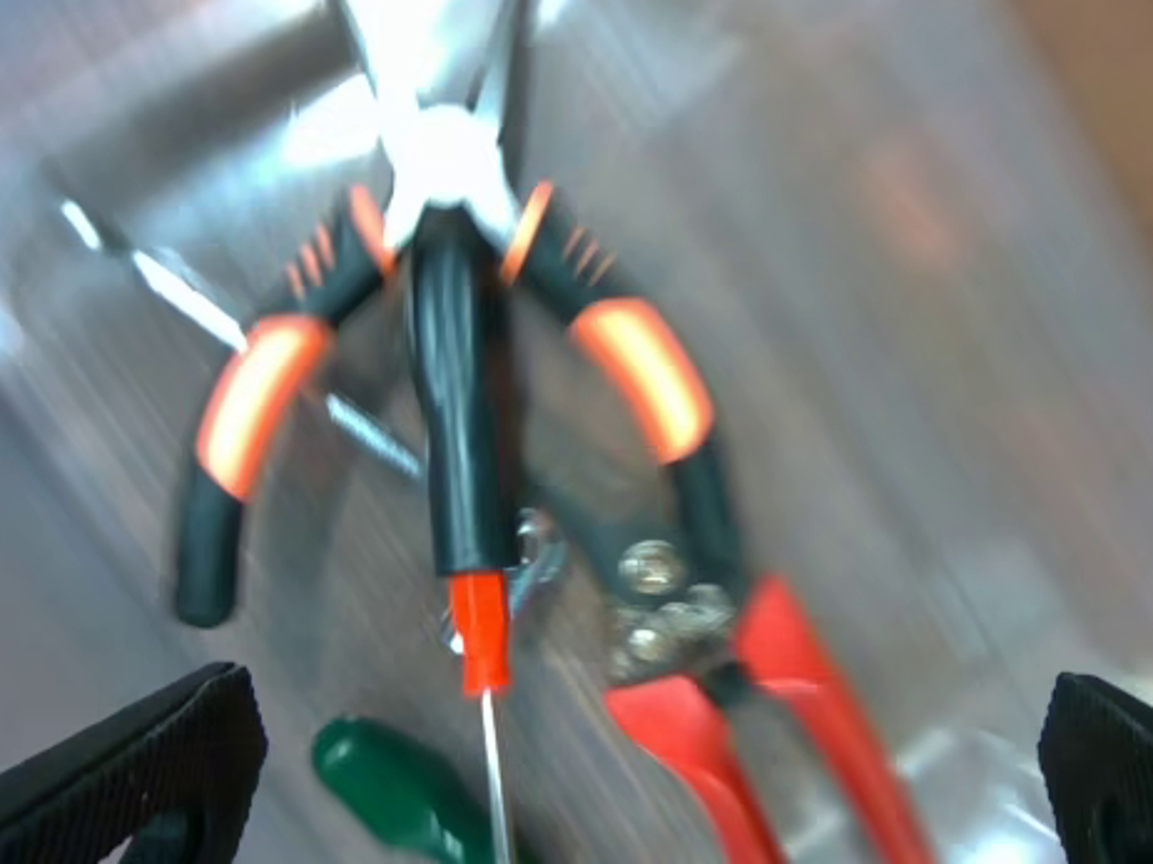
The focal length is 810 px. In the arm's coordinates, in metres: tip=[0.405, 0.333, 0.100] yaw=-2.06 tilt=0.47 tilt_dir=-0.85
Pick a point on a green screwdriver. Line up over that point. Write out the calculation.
Green screwdriver: pixel (394, 780)
Where the gripper would land: (577, 565)
Gap right in the picture ≈ -0.042 m
Gap up in the picture ≈ -0.047 m
Picture right, in the arm's axes = (cos(yaw), sin(yaw)) = (cos(-2.06), sin(-2.06)) = (-0.470, -0.883)
Picture up, in the arm's axes = (-sin(yaw), cos(yaw)) = (0.883, -0.470)
Move = gap right × picture right + gap up × picture up = -0.042 × (-0.470, -0.883) + (-0.047) × (0.883, -0.470) = (-0.022, 0.059) m
Goal = tip + move = (0.405, 0.333) + (-0.022, 0.059) = (0.383, 0.392) m
Length of the move = √((-0.022)² + 0.059²) = 0.063 m
Already lined up (within 0.02 m)? 0.063 ≥ 0.02, so no
